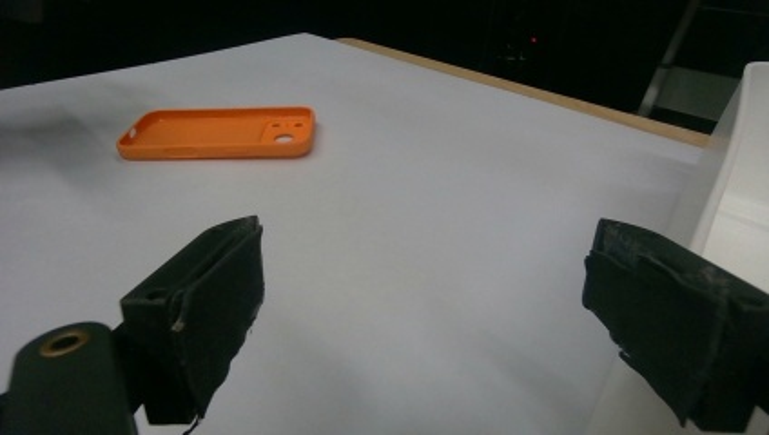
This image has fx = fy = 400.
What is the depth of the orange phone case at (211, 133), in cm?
33.0
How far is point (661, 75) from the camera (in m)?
1.397
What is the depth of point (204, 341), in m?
0.066
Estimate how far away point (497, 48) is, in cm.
156.6
